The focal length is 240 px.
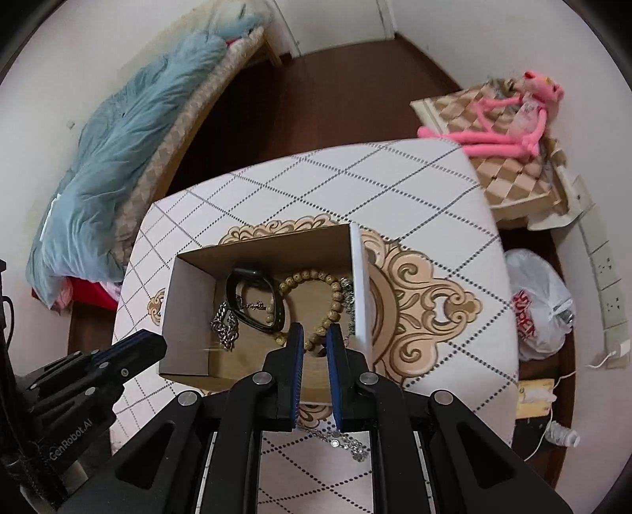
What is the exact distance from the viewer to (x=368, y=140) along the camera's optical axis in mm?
891

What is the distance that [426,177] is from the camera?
23.9cm

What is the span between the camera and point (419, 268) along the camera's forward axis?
20.8 centimetres

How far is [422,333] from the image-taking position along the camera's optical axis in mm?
188

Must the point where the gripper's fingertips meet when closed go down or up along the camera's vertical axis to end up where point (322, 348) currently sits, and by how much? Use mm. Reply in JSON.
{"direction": "down", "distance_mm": 34}

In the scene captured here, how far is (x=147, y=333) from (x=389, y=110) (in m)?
1.211

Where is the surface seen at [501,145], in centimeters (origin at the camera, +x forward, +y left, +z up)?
(43.1, -48.9, 32.1)

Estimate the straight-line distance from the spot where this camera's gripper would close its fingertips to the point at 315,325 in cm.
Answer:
8.9

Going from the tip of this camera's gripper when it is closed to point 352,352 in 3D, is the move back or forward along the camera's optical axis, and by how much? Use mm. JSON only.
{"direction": "back", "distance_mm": 32}

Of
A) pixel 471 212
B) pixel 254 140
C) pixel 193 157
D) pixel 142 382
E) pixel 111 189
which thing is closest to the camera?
pixel 471 212

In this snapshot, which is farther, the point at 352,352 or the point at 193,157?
the point at 193,157

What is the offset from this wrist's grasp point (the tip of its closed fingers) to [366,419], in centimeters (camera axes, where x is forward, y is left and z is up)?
(-6.3, -1.6, -1.2)

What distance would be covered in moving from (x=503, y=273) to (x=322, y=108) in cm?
123.6

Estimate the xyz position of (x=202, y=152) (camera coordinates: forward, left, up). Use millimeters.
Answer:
(1261, 690, 714)

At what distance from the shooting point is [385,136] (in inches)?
34.43

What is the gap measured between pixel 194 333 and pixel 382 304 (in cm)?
18.9

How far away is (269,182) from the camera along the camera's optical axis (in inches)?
12.17

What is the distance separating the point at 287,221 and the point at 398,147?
0.168 meters

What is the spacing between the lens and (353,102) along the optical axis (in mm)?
1023

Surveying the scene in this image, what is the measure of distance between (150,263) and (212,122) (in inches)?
61.16

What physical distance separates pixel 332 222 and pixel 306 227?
2.9 cm

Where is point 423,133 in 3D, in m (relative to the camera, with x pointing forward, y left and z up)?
(0.514, -0.282, 0.348)

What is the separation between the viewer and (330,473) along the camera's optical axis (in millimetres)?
161

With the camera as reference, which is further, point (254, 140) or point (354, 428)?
point (254, 140)

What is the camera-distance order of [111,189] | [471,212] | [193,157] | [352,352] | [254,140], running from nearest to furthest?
1. [352,352]
2. [471,212]
3. [111,189]
4. [254,140]
5. [193,157]

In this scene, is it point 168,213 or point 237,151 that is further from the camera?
point 237,151

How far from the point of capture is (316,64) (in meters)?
1.364
